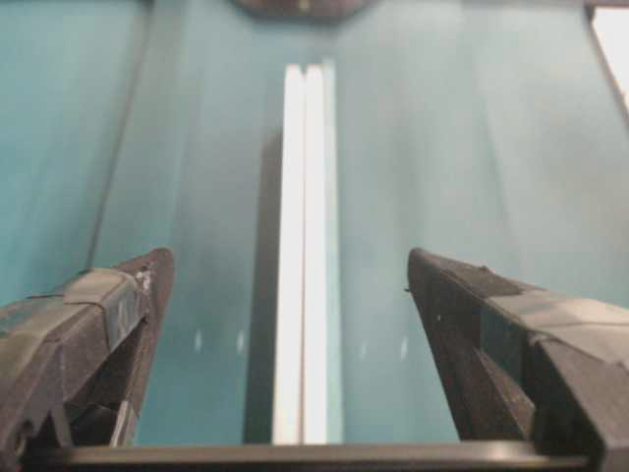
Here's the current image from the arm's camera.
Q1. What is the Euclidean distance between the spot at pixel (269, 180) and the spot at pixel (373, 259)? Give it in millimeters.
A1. about 120mm

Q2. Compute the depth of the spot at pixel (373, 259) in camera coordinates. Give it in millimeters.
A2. about 511mm

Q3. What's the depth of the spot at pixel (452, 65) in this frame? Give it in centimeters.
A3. about 67.3cm

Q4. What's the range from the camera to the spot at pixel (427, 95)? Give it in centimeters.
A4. about 64.0cm

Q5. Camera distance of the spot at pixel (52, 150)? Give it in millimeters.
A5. about 569mm

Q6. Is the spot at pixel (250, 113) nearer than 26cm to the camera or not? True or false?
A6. false

